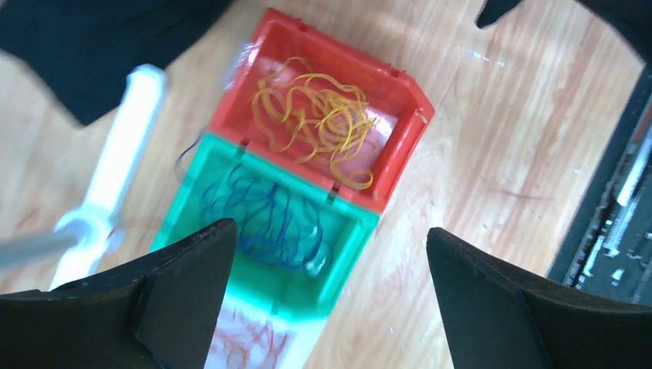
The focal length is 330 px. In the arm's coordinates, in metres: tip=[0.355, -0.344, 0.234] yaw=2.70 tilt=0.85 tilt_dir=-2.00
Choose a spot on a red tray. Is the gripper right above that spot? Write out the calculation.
Red tray: at (286, 38)
Where the gripper would land: (334, 204)
Error right in the picture ≈ -0.047 m
Error up in the picture ≈ 0.150 m
Picture right, in the arm's axes = (cos(yaw), sin(yaw)) = (cos(2.70), sin(2.70)) = (-0.904, 0.427)
Picture up, in the arm's axes = (-sin(yaw), cos(yaw)) = (-0.427, -0.904)
Move = error right × picture right + error up × picture up = -0.047 × (-0.904, 0.427) + 0.150 × (-0.427, -0.904) = (-0.022, -0.156) m
Goal = tip + move = (0.355, -0.344) + (-0.022, -0.156) = (0.333, -0.500) m
Distance to move = √((-0.022)² + (-0.156)²) = 0.158 m
Lined up (within 0.02 m)? 0.158 ≥ 0.02, so no
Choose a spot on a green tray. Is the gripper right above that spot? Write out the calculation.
Green tray: at (297, 295)
Where the gripper would land: (334, 204)
Error right in the picture ≈ -0.036 m
Error up in the picture ≈ -0.094 m
Picture right, in the arm's axes = (cos(yaw), sin(yaw)) = (cos(2.70), sin(2.70)) = (-0.904, 0.427)
Picture up, in the arm's axes = (-sin(yaw), cos(yaw)) = (-0.427, -0.904)
Move = error right × picture right + error up × picture up = -0.036 × (-0.904, 0.427) + (-0.094) × (-0.427, -0.904) = (0.073, 0.070) m
Goal = tip + move = (0.355, -0.344) + (0.073, 0.070) = (0.428, -0.274) m
Distance to move = √(0.073² + 0.070²) = 0.101 m
Lined up (within 0.02 m)? 0.101 ≥ 0.02, so no
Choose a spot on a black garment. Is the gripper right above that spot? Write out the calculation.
Black garment: at (82, 40)
Where the gripper would land: (334, 204)
Error right in the picture ≈ -0.249 m
Error up in the picture ≈ 0.154 m
Picture right, in the arm's axes = (cos(yaw), sin(yaw)) = (cos(2.70), sin(2.70)) = (-0.904, 0.427)
Picture up, in the arm's axes = (-sin(yaw), cos(yaw)) = (-0.427, -0.904)
Move = error right × picture right + error up × picture up = -0.249 × (-0.904, 0.427) + 0.154 × (-0.427, -0.904) = (0.159, -0.246) m
Goal = tip + move = (0.355, -0.344) + (0.159, -0.246) = (0.514, -0.590) m
Distance to move = √(0.159² + (-0.246)²) = 0.293 m
Lined up (within 0.02 m)? 0.293 ≥ 0.02, so no
